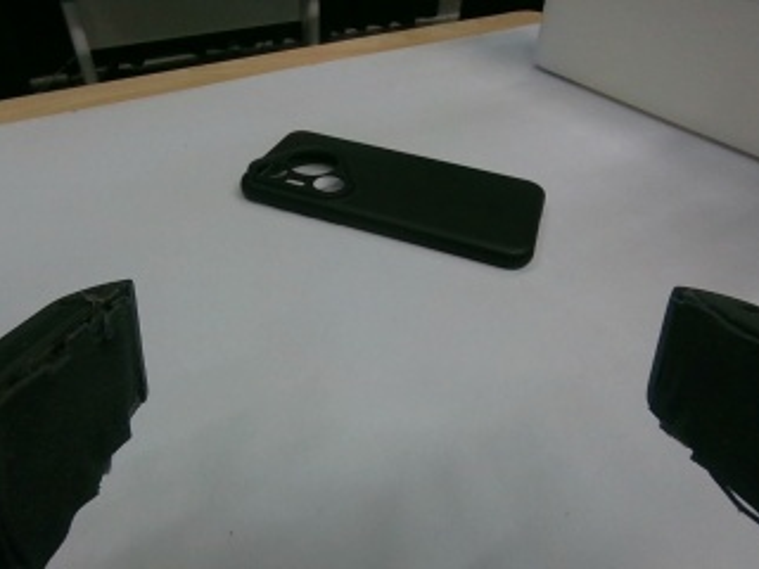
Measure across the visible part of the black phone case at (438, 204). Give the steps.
Actual size ≈ 15.7 cm
Opposite edges: (259, 160), (536, 229)
Size in pixels = sqrt((536 - 259)^2 + (229 - 160)^2) = 285 px
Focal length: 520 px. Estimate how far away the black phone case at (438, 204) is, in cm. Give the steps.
Distance = focal length * actual size / size in pixels = 520 * 15.7 / 285 = 28.6 cm
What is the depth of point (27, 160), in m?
0.31
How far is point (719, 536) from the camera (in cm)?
16.2
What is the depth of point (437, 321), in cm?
22.6
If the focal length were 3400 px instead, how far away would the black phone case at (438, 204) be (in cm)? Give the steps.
Distance = focal length * actual size / size in pixels = 3400 * 15.7 / 285 = 187.3 cm
